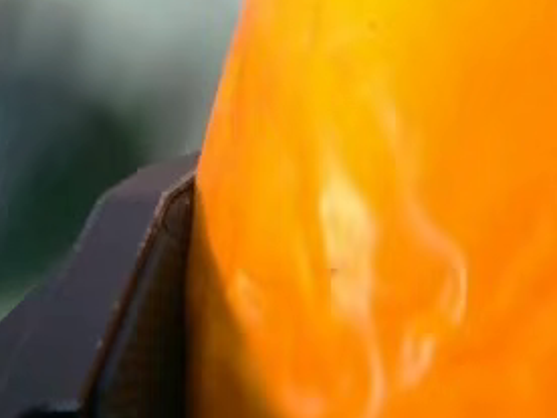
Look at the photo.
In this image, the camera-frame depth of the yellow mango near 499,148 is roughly 5.9cm.
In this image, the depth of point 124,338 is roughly 6.5cm.
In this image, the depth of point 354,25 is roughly 6.3cm.
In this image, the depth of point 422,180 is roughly 6.0cm.
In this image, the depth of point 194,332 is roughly 7.5cm.
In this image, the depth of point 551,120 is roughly 5.9cm.
